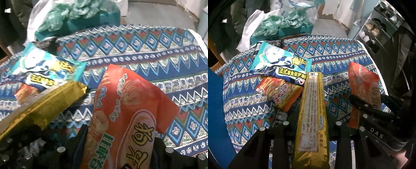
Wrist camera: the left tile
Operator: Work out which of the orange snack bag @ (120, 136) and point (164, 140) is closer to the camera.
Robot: orange snack bag @ (120, 136)
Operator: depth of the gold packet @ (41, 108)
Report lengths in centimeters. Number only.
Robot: 13.2
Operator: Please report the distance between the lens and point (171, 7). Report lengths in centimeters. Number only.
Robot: 110.5
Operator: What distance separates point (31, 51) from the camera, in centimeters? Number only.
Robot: 22.1
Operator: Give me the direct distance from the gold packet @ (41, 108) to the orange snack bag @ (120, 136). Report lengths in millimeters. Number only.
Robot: 105
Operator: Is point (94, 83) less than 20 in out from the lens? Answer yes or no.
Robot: yes
